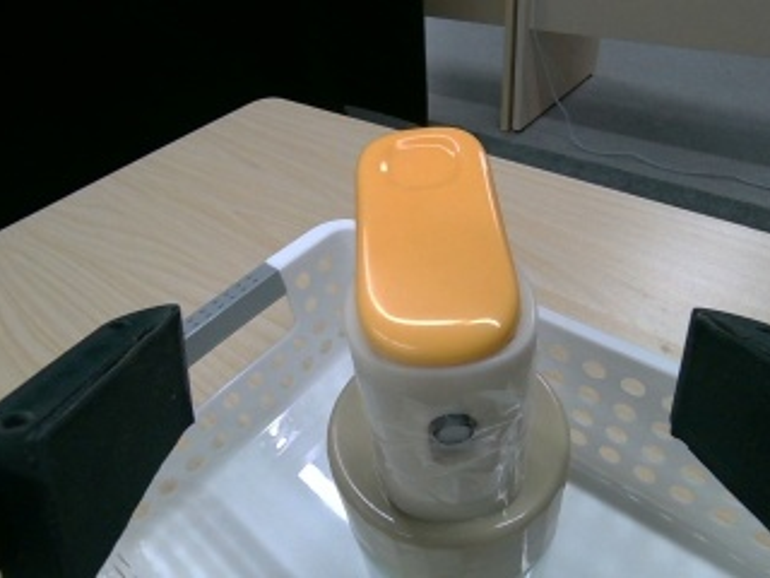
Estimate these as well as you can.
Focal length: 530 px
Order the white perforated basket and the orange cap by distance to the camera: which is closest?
orange cap
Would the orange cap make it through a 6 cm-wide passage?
yes
